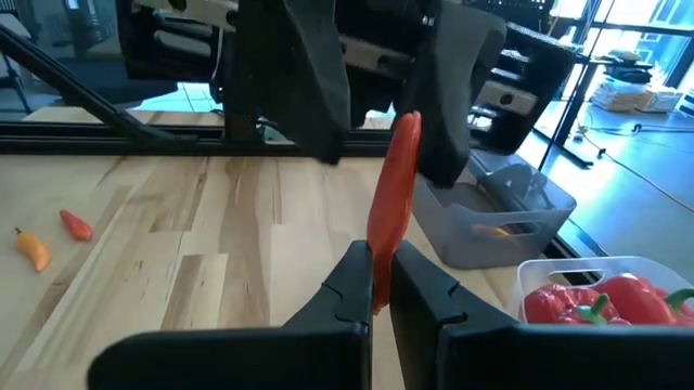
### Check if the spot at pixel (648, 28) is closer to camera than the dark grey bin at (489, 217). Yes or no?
no

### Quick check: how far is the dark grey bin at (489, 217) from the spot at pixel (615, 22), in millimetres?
about 4907 millimetres

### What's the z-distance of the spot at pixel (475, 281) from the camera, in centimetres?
about 36.8 centimetres

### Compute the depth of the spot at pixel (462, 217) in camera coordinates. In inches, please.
about 13.5 inches

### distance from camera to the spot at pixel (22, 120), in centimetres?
about 51.6 centimetres

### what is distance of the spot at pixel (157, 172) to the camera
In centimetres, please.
about 48.0 centimetres

